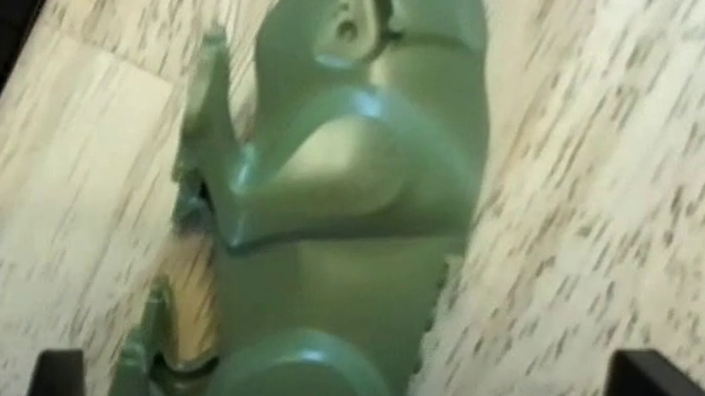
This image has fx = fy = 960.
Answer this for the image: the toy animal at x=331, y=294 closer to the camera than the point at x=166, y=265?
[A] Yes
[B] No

A

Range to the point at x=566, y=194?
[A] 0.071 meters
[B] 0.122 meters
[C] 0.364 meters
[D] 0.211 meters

D

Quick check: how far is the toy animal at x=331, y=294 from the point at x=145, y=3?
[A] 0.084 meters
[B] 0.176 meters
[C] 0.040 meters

A

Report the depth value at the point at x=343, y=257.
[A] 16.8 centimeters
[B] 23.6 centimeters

A

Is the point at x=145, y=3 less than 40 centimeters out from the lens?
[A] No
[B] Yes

B

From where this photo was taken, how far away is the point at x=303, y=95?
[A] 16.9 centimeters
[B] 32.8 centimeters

A

